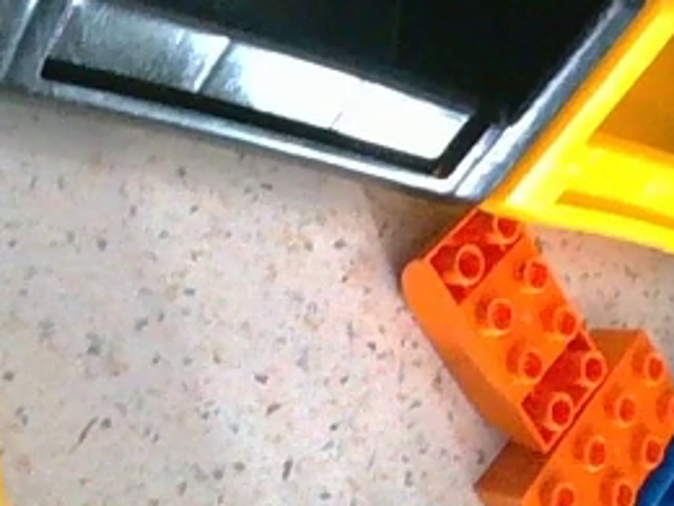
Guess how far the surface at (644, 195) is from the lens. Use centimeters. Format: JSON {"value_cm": 26}
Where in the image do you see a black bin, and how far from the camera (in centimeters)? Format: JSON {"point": [247, 81], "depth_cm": 20}
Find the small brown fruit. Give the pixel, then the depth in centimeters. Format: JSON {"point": null, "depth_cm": null}
